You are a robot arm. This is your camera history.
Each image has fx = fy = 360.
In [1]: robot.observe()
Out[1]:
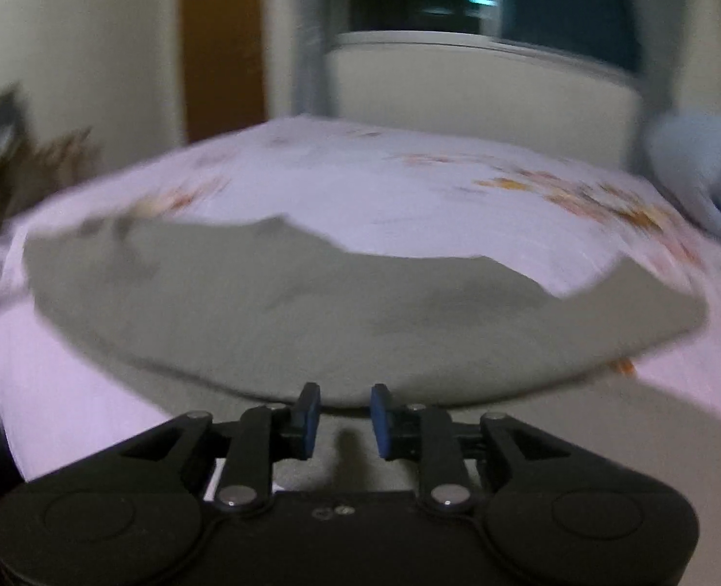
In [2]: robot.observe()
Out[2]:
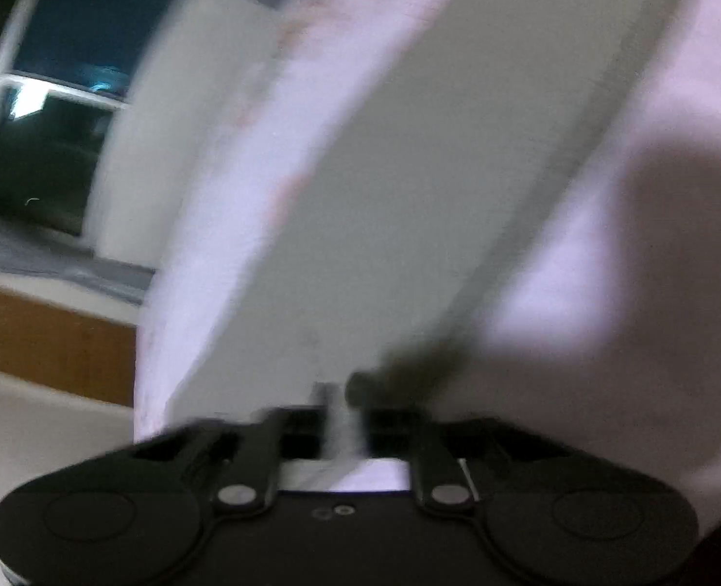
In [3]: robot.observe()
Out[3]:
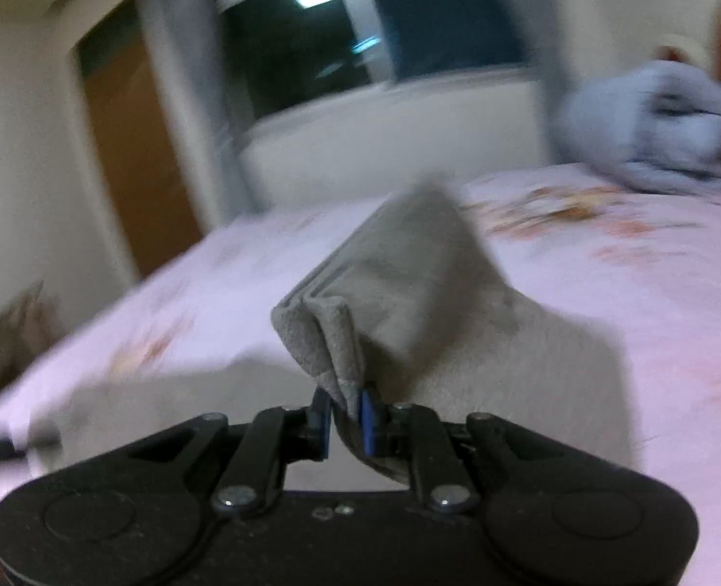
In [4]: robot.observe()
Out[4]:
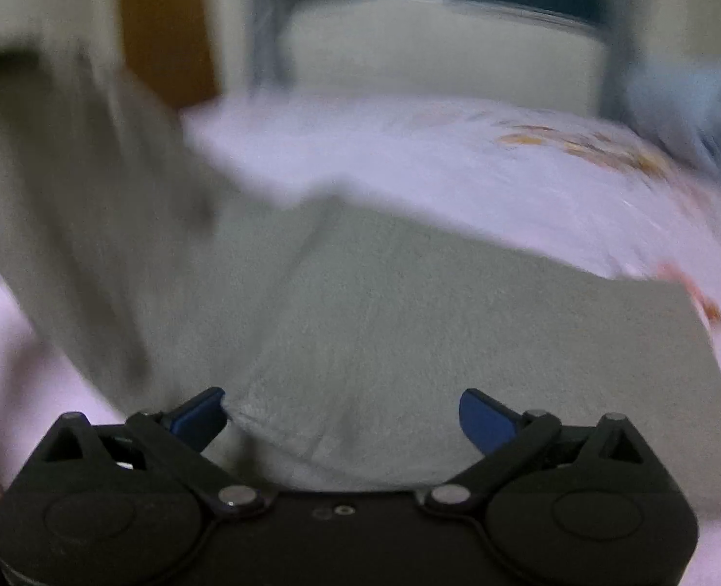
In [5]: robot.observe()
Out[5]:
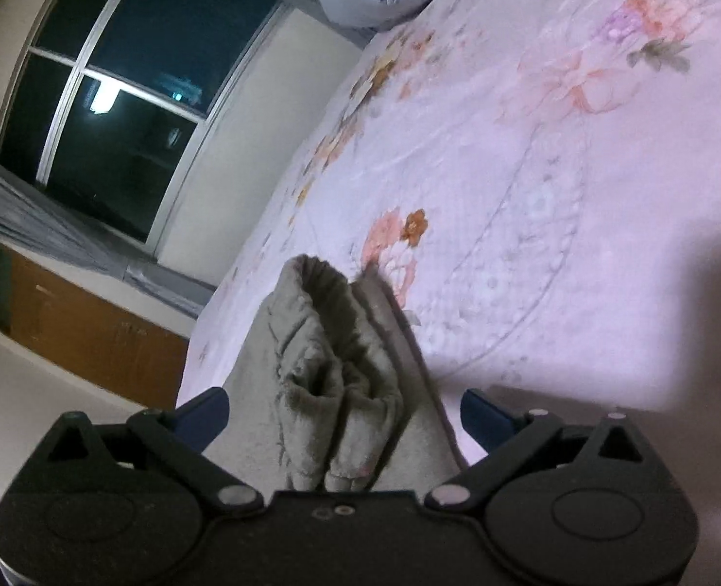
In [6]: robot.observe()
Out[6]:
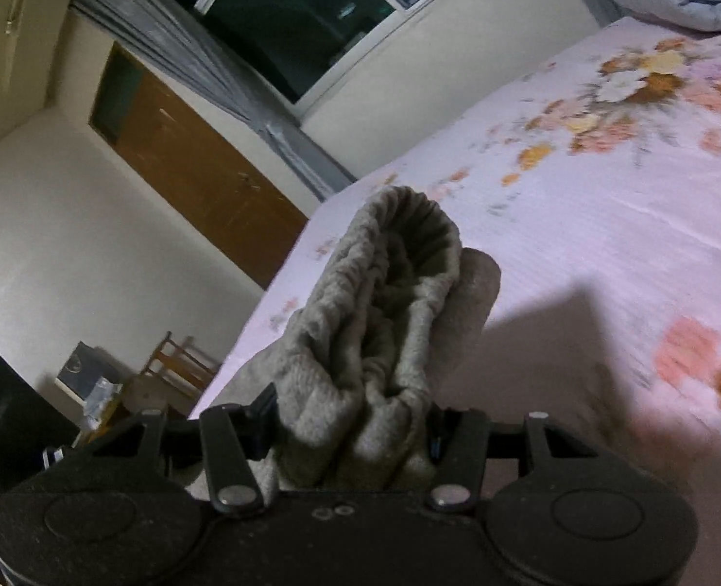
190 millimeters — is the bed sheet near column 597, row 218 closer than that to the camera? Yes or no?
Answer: no
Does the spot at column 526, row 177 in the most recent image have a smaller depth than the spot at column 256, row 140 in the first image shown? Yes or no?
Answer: yes
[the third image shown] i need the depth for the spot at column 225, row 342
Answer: 531 millimeters
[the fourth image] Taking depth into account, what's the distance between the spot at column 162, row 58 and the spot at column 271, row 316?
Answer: 2332 millimeters
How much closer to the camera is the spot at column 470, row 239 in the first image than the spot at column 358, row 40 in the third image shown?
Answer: 1125 millimeters
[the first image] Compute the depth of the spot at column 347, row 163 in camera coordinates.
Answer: 758 millimeters
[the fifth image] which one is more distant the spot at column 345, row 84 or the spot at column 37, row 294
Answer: the spot at column 37, row 294
